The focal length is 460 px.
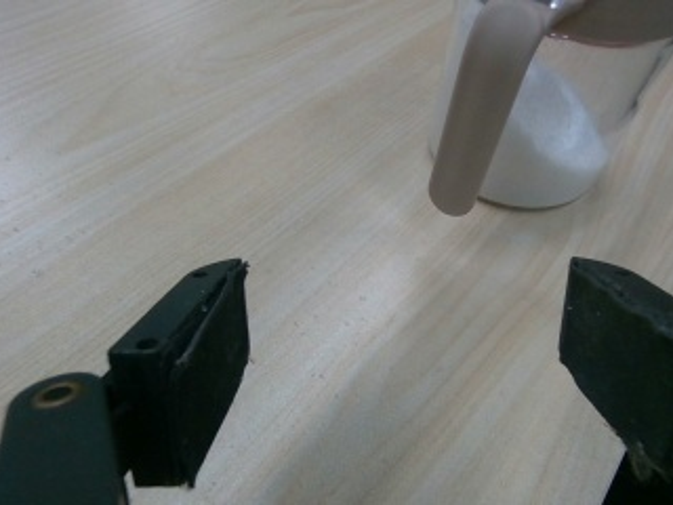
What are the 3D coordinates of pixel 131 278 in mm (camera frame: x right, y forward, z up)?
(-72, 167, -9)

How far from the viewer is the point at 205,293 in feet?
0.272

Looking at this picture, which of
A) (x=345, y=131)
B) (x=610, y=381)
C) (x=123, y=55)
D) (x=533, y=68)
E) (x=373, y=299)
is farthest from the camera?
(x=123, y=55)

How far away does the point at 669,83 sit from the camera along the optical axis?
0.250 metres

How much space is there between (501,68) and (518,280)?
0.273 ft

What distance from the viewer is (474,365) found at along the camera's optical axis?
149mm

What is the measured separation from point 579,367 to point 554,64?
3.84 inches

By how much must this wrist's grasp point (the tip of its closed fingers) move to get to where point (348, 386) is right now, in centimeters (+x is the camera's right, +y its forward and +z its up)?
(-1.4, 3.2, -3.5)

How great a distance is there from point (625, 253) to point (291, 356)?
0.139 metres

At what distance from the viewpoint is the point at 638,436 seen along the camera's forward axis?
71 millimetres

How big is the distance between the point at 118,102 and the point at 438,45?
176mm

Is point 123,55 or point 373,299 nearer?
point 373,299

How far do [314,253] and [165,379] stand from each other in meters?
0.112

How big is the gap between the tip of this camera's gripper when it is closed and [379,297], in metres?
0.052

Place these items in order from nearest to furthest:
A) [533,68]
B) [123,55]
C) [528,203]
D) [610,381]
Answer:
1. [610,381]
2. [533,68]
3. [528,203]
4. [123,55]

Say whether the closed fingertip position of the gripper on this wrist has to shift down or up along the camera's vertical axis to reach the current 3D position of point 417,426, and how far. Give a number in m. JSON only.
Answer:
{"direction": "down", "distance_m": 0.045}

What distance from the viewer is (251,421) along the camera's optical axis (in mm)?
138

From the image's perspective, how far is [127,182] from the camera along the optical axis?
0.639 feet

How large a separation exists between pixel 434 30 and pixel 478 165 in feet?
0.572

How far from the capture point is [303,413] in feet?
0.459

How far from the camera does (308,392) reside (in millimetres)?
144

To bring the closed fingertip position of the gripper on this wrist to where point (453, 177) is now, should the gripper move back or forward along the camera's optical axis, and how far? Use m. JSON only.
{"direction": "forward", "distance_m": 0.034}

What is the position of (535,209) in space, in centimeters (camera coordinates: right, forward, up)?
(8.6, 19.0, 1.8)

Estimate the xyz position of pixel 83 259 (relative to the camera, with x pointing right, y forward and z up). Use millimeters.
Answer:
(-91, 172, -3)

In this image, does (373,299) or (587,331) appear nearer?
(587,331)

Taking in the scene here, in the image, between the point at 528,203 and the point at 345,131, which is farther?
the point at 345,131

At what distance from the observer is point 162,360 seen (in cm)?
6.5
